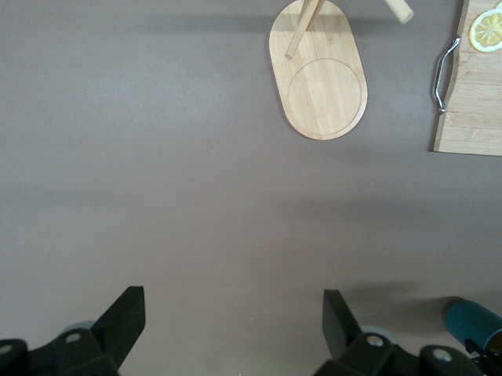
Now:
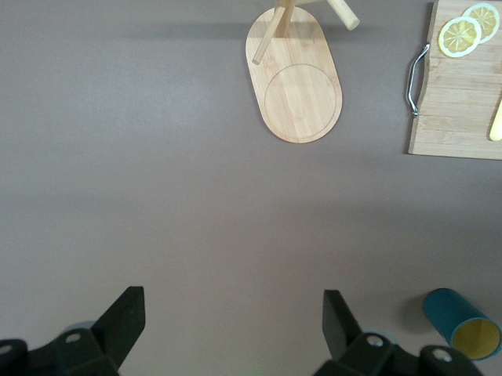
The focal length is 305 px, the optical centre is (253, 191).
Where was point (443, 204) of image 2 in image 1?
[467, 202]
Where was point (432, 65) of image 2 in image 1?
[462, 60]
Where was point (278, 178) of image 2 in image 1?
[299, 175]
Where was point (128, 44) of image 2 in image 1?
[147, 37]
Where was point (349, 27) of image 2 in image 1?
[402, 20]
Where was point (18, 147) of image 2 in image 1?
[34, 143]
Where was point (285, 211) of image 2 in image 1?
[306, 209]
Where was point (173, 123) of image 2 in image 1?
[193, 119]
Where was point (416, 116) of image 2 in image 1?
[443, 112]
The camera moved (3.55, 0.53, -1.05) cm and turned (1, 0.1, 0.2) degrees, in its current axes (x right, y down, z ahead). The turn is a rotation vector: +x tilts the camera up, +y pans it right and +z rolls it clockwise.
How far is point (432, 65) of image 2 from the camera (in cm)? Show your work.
Same point in image 1: (462, 60)
Lens distortion: small
With the camera's turn undone = (462, 60) rotated by (-1, -0.1, -0.2) degrees = (459, 66)
Parallax in x = 459 − 432 = 27 px
Pixels from centre = 459 − 253 = 206 px
Depth = (focal length × move right − pixels from centre × move ahead) / parallax = (305 × 3.55 − 206 × (-1.05)) / 27 = (1082.75 − (-216.3)) / 27 = 1299.05 / 27 = 48.1 cm
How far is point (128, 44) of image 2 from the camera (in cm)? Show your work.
Same point in image 1: (147, 37)
Lens distortion: small
With the camera's turn undone = (147, 37) rotated by (-1, -0.1, -0.2) degrees = (147, 44)
Parallax in x = 147 − 128 = 19 px
Pixels from centre = 147 − 253 = -106 px
Depth = (focal length × move right − pixels from centre × move ahead) / parallax = (305 × 3.55 − (-106) × (-1.05)) / 19 = (1082.75 − 111.3) / 19 = 971.45 / 19 = 51.1 cm
